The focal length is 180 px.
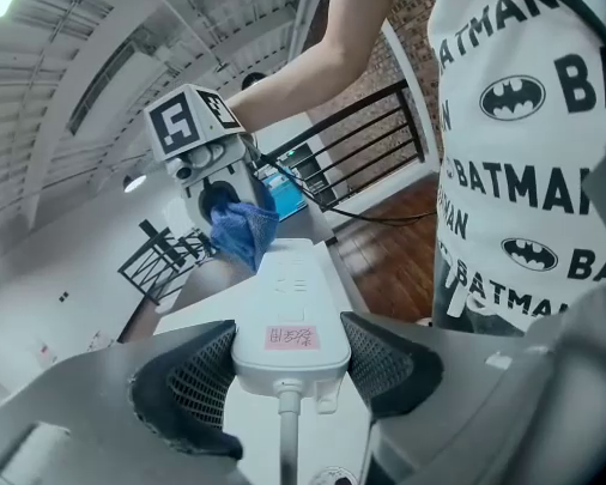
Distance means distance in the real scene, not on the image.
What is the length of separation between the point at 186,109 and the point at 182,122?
1.4 cm

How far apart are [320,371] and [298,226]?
60.8cm

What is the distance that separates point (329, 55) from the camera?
0.631 ft

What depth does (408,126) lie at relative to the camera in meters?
1.454

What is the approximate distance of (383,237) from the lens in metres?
1.394

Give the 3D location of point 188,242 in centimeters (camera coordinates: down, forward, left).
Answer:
(2.7, 194.8, 138.7)

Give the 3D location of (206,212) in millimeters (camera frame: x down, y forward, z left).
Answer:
(-36, 205, 121)

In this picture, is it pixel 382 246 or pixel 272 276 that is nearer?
pixel 272 276

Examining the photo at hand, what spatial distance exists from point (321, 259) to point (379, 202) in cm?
152.9

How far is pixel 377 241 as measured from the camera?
4.593 feet

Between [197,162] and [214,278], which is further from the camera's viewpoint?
[214,278]

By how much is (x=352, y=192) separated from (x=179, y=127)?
189.1 centimetres

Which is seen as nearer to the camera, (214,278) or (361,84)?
(214,278)

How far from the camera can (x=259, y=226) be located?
0.184m

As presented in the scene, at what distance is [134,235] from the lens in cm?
318.1

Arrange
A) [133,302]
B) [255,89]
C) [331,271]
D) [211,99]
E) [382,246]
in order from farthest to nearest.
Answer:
[133,302] → [382,246] → [331,271] → [255,89] → [211,99]

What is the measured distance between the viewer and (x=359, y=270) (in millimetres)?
1298

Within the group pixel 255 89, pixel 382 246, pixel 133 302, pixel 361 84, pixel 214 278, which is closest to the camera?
pixel 255 89

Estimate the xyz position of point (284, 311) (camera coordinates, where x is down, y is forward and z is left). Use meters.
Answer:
(0.040, 0.101, 0.010)

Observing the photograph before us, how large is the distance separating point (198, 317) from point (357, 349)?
645 mm

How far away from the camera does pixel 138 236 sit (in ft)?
10.705

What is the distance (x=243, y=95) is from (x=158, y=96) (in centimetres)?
381.3

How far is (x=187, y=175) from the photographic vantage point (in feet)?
0.552
